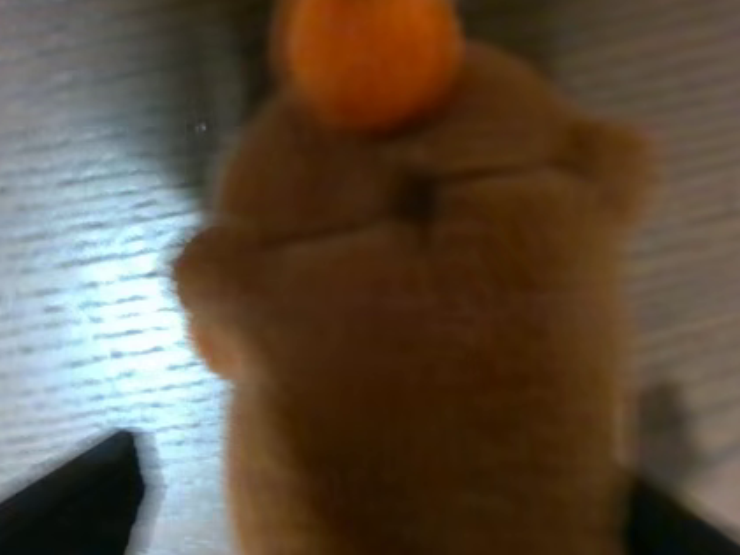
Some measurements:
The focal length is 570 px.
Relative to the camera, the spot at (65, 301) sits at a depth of 130 millimeters.
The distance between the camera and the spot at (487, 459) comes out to 76 millimeters.
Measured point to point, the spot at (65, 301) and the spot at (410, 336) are 93 millimeters apart.
